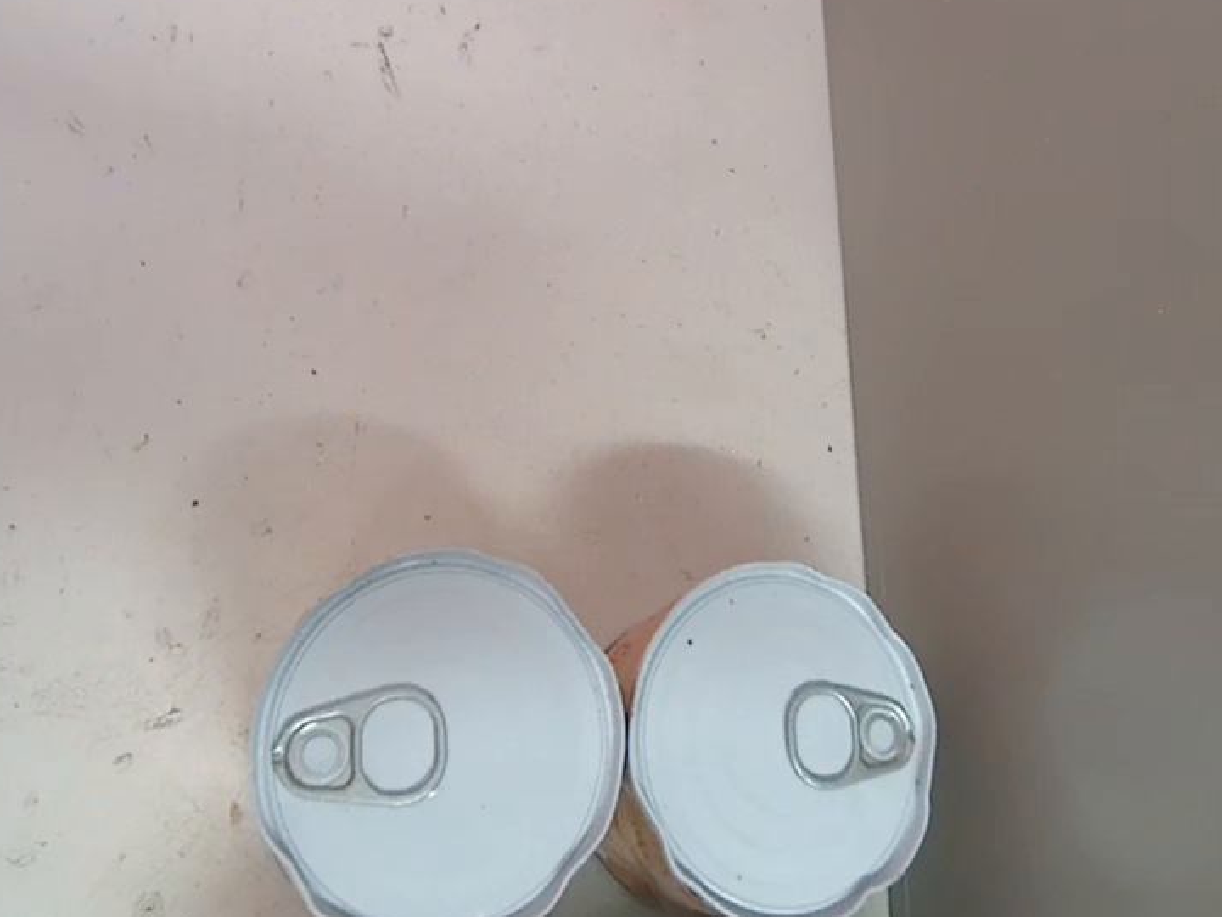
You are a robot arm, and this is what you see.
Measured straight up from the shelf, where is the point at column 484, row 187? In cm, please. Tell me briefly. It's 0.0 cm up.
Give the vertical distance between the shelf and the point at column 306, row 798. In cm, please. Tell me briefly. It's 6.1 cm up.
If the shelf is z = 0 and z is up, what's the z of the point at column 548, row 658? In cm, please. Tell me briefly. Its height is 6.2 cm.
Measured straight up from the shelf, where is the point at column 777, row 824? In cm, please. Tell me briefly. It's 6.0 cm up.
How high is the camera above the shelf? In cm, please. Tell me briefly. It's 30.4 cm up.
